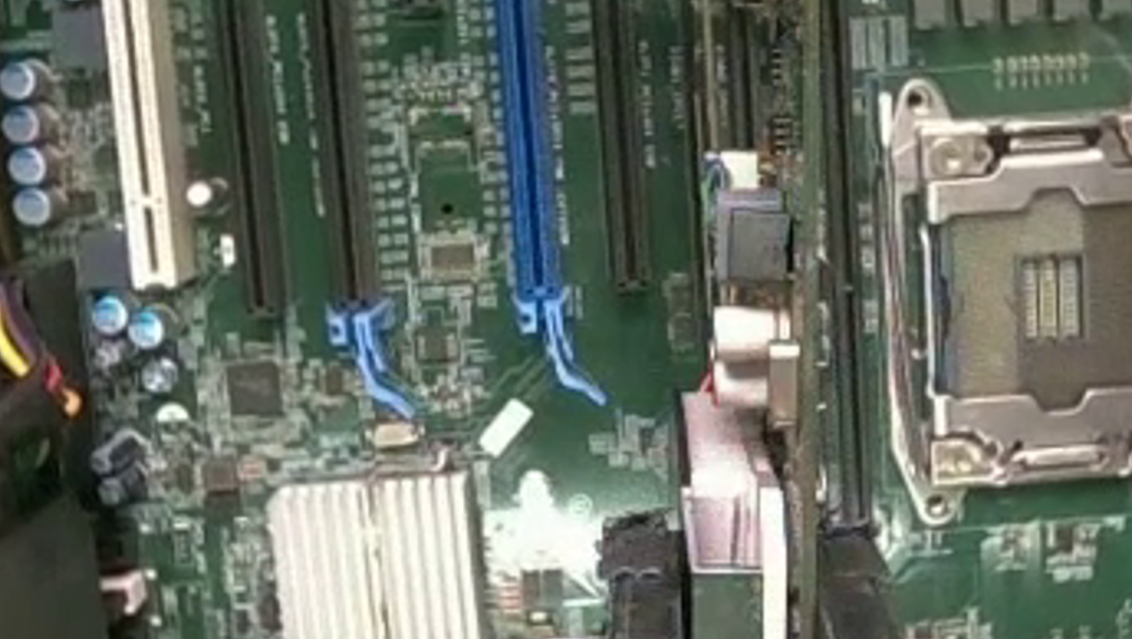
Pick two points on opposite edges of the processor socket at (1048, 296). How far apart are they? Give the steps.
Real span ≈ 8.4 cm
Edges: (1039, 116), (1058, 478)
Apparent span = √((1058 - 1039)² + (478 - 116)²) = 362 px
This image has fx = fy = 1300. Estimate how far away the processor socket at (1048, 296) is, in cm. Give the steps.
Depth = focal length · real span / apparent span = 1300 · 8.4 / 362 = 30.2 cm
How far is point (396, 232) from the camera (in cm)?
29.0
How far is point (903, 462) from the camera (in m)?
0.299
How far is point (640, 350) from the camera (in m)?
0.295
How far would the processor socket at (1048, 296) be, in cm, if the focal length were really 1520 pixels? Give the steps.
Depth = focal length · real span / apparent span = 1520 · 8.4 / 362 = 35.3 cm
